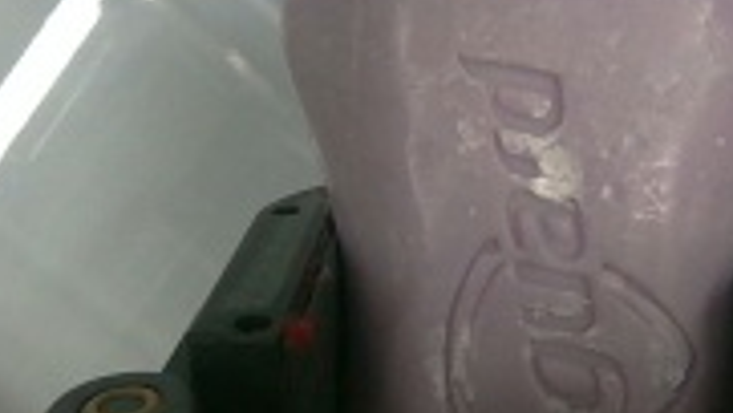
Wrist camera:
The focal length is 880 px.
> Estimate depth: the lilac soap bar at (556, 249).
68 mm
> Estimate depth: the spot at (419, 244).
70 mm
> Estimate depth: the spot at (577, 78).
66 mm
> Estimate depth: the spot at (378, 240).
73 mm
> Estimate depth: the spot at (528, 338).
69 mm
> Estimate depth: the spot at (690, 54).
66 mm
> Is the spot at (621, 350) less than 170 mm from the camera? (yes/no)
yes
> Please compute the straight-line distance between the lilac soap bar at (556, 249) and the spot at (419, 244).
11 mm
